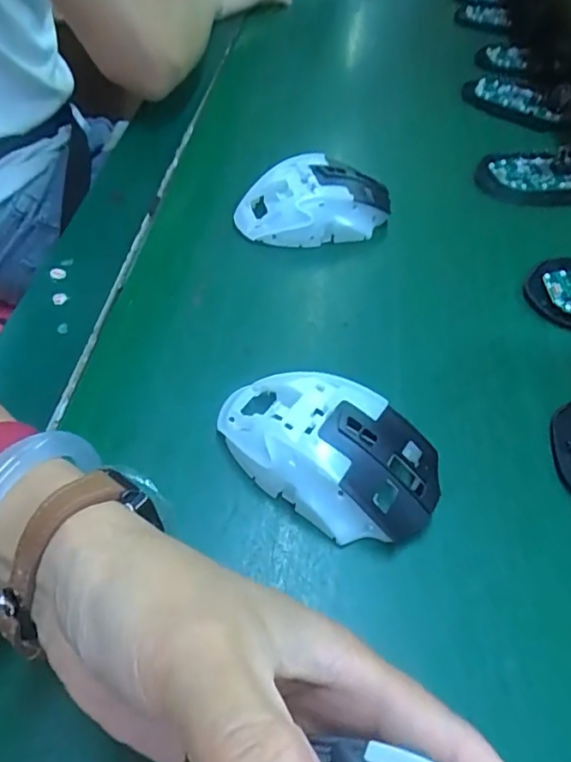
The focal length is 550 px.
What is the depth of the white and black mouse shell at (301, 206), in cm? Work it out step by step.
Edge pixels: (233, 215), (389, 195)
Actual span: about 11.3 cm
Span in the image = sqrt((389 - 233)^2 + (215 - 195)^2) = 157 px
Depth = focal length * actual span / span in the image = 550 * 11.3 / 157 = 39.6 cm
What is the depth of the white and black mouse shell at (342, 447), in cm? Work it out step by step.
Edge pixels: (235, 391), (425, 528)
Actual span: about 11.8 cm
Span in the image = sqrt((425 - 235)^2 + (528 - 391)^2) = 234 px
Depth = focal length * actual span / span in the image = 550 * 11.8 / 234 = 27.7 cm
